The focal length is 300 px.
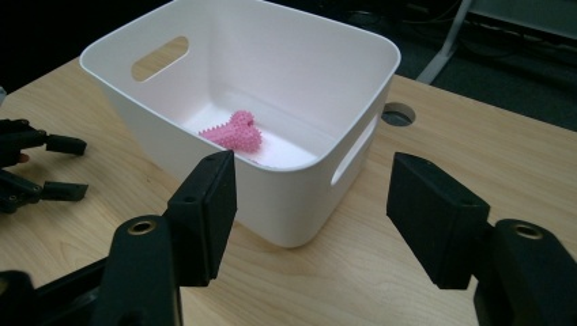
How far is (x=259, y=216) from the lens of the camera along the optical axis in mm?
251

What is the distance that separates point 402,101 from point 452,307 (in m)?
0.28

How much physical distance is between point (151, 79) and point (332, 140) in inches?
9.01

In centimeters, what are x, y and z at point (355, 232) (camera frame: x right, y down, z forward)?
(7.1, 7.4, 30.9)

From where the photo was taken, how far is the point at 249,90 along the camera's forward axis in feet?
1.39

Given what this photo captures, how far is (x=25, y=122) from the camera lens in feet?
1.15

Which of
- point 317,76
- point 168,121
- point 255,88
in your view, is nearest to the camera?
point 168,121

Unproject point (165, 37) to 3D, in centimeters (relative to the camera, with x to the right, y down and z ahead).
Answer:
(-14.0, -14.4, 33.7)

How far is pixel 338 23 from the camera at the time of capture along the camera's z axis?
28.5 centimetres

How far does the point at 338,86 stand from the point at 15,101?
19.96 inches

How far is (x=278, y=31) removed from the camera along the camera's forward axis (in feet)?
1.10

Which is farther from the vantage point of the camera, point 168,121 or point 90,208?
point 90,208

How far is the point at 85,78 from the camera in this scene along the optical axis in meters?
0.49

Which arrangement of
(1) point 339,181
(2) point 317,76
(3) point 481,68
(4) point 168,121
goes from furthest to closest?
(3) point 481,68 → (2) point 317,76 → (1) point 339,181 → (4) point 168,121

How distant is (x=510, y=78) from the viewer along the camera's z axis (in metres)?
1.49

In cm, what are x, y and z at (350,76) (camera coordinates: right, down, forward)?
(6.5, -9.0, 31.0)

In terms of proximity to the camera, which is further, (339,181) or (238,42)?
(238,42)

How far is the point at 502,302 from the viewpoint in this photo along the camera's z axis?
63 mm

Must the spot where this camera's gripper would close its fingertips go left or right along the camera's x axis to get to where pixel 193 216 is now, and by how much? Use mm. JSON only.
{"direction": "left", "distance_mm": 31}

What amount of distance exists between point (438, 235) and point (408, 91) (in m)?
0.41

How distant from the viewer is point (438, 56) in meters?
1.55

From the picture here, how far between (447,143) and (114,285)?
1.326 ft

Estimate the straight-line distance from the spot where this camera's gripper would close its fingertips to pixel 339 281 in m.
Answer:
0.20

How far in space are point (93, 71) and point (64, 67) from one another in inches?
13.01

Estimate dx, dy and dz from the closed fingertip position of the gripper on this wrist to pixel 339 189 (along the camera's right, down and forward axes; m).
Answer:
(0.039, 0.018, 0.162)

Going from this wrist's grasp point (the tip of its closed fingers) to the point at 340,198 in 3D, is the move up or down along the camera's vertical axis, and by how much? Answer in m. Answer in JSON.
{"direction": "down", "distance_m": 0.031}

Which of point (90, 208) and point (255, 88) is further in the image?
point (255, 88)
